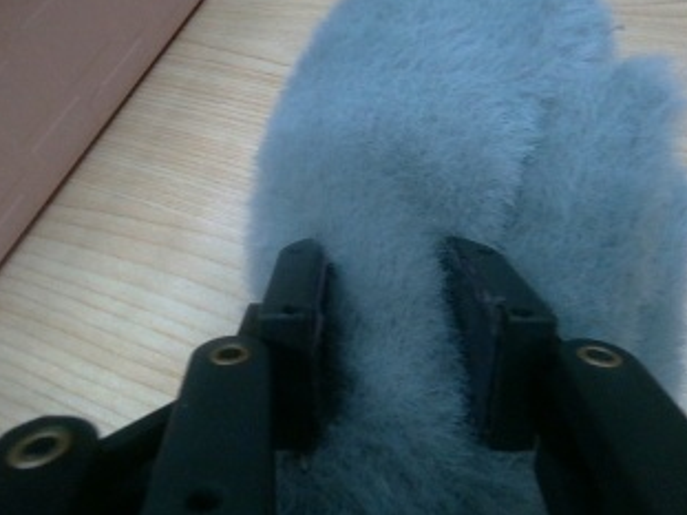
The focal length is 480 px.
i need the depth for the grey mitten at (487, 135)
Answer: ~0.122 metres
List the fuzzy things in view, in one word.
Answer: Fabric
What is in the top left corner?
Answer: A flat reddish-brown panel
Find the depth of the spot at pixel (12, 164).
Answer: ~0.171 metres
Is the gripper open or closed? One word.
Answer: Open
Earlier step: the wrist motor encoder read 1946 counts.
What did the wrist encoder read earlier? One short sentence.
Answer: The wrist encoder read 1946 counts.
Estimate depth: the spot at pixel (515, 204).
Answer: ~0.118 metres
